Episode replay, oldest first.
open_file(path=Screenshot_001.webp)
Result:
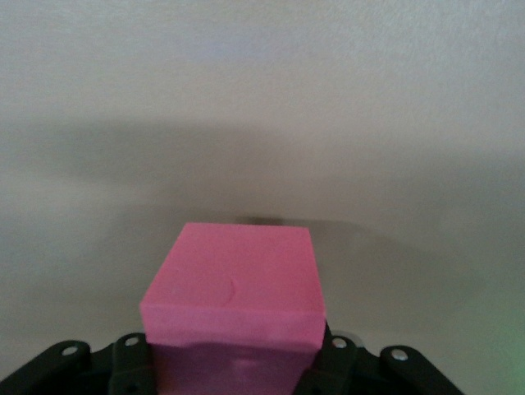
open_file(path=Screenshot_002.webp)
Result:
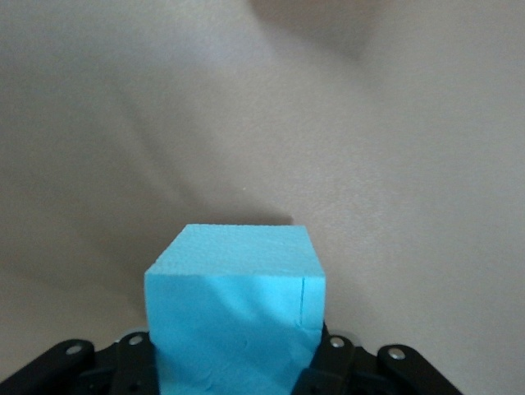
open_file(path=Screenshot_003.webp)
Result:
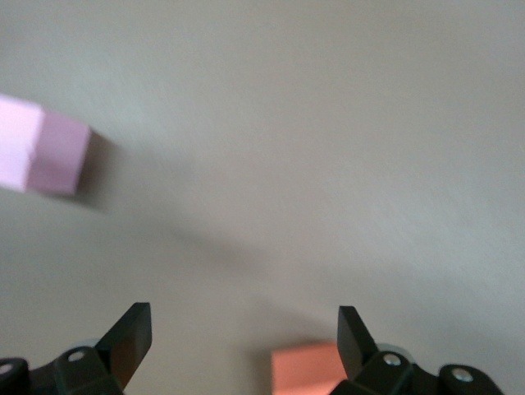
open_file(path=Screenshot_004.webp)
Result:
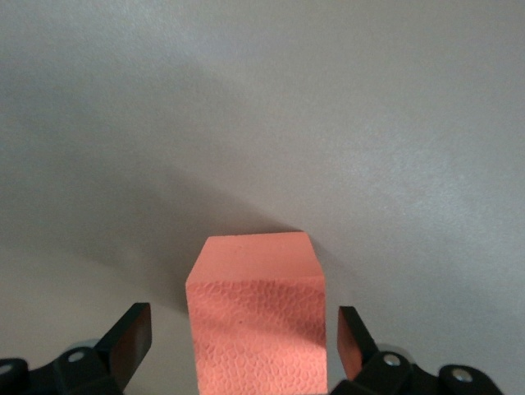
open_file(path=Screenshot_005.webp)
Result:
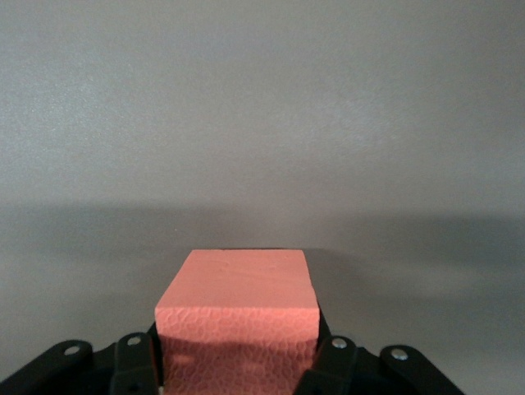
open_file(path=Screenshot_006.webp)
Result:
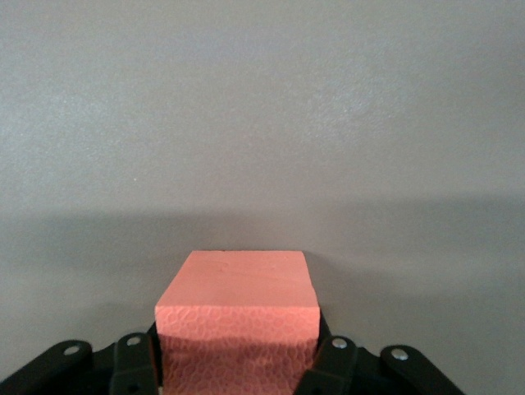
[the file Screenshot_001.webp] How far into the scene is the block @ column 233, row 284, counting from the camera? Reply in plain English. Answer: The block @ column 233, row 284 sits about 114 mm away.
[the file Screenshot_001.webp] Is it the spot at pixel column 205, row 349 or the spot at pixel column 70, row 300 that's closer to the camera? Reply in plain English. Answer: Pretty sure it's the spot at pixel column 205, row 349.
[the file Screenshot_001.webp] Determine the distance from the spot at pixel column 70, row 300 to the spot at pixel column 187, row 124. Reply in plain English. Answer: Around 153 mm.
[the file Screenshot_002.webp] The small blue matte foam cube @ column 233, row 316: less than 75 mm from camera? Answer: No
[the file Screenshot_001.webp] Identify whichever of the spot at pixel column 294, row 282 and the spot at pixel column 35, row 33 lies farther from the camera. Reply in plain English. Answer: Farther: the spot at pixel column 35, row 33
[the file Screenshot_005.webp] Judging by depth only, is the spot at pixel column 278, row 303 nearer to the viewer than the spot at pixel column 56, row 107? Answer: Yes
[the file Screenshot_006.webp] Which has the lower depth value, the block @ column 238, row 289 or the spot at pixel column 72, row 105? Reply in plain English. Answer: That would be the block @ column 238, row 289.
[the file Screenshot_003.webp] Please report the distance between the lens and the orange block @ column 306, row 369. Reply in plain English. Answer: Somewhere near 256 mm.
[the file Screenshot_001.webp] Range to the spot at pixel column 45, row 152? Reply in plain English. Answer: Close to 178 mm.
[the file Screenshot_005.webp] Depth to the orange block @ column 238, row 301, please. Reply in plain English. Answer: 115 mm, roughly.
